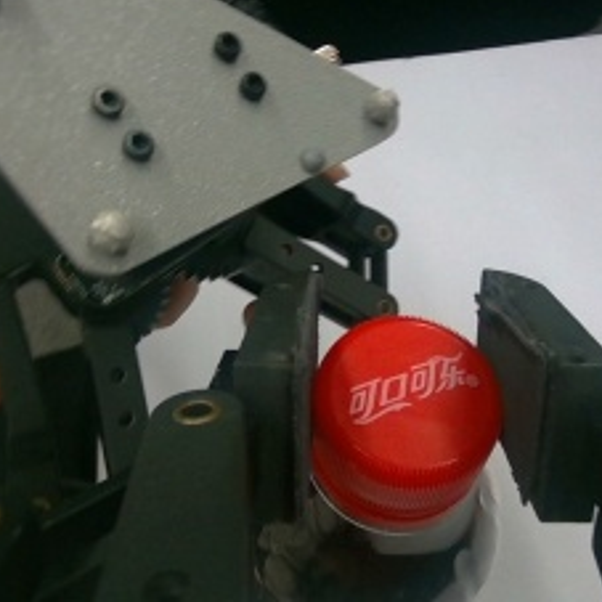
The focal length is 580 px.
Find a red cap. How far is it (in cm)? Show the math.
Location: (407, 404)
Edges: (407, 319), (407, 529)
Size in the image = 529 - 319 = 210 px
True size ~ 3.2 cm
Depth = focal length * true size / size in the image = 580 * 3.2 / 210 = 8.8 cm
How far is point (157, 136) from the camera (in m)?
0.092
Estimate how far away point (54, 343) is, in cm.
12.7
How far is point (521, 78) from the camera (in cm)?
48.0
